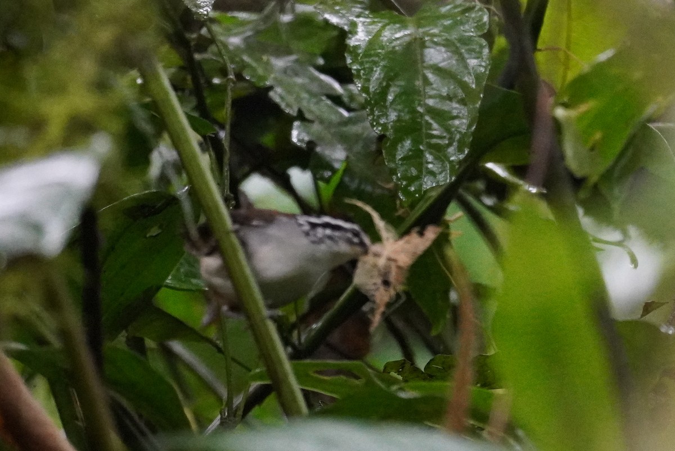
* **sensor-to-glossy leaf near (x=138, y=254) distance (cm):** 49
* **farthest of the spot at pixel (x=106, y=84) and the spot at pixel (x=298, y=61):** spot at pixel (x=298, y=61)
* **the spot at pixel (x=10, y=72) distance to camera (cm):** 40
* **range to the spot at pixel (x=331, y=256) (cm):** 67
